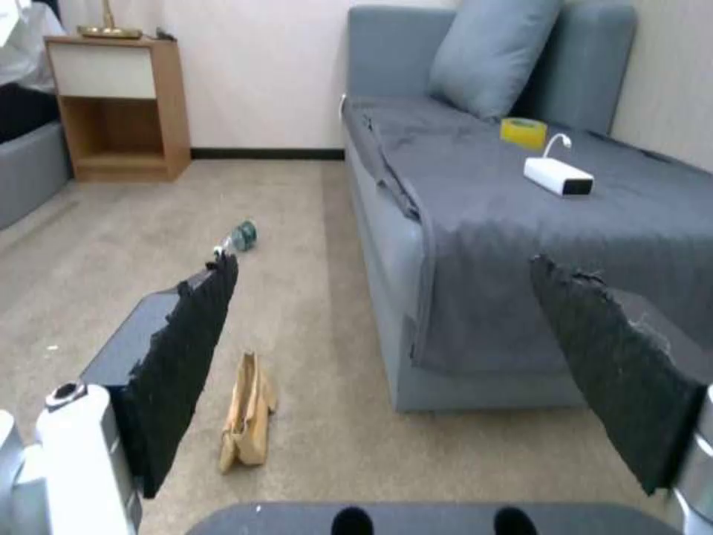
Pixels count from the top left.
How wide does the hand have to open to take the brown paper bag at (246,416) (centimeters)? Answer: 7.4 centimeters
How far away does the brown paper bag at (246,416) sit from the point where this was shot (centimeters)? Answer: 61.7 centimeters
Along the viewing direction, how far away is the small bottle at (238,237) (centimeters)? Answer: 114.4 centimeters
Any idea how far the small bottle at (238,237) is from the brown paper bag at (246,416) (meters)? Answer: 0.619 meters
